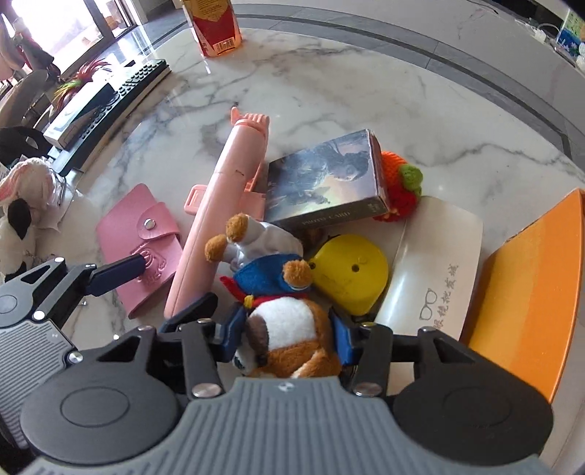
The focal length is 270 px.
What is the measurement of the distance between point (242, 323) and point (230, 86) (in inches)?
11.36

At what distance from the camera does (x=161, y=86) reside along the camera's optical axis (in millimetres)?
317

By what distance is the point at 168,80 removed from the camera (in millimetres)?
321

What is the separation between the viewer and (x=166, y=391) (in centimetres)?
5.3

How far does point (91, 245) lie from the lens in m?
0.234

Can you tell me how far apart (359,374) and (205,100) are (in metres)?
0.327

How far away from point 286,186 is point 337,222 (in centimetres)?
4.5

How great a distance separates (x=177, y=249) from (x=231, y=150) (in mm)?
86

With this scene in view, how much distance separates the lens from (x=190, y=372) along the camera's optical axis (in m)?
0.064

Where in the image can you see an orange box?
(530, 274)

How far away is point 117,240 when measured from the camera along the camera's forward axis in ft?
0.675

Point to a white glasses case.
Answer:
(439, 263)

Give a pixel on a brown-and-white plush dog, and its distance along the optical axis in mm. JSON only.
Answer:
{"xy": [285, 329], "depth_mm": 127}

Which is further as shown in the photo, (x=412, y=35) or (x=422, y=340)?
(x=412, y=35)

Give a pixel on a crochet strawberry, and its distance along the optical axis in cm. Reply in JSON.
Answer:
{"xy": [400, 183], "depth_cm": 17.6}

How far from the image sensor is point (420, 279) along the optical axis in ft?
0.527

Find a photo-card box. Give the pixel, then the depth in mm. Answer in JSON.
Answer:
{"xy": [325, 183], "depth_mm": 174}

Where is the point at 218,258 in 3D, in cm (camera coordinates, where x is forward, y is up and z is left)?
(17.0, -0.8, 4.4)

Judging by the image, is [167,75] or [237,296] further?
[167,75]

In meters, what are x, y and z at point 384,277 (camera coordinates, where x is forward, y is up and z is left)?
(0.173, -0.020, -0.063)

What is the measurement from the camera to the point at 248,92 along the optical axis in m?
0.282

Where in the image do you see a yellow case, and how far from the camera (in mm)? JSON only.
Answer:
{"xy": [347, 274], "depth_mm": 176}
